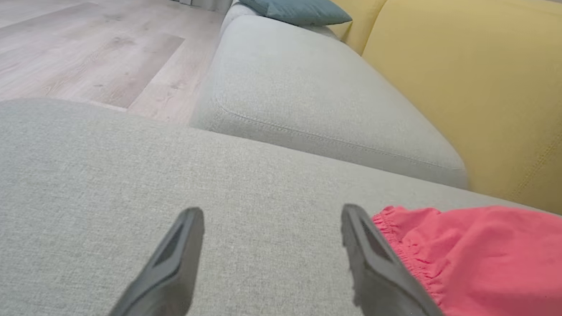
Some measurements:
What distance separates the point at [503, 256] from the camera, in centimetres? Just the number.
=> 24.7
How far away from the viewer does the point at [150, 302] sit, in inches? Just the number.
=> 2.7
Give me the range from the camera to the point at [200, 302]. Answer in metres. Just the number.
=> 0.210
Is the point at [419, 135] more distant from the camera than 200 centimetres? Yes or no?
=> No
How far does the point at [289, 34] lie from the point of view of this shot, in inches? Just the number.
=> 49.0
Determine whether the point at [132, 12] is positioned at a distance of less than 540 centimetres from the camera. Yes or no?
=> Yes
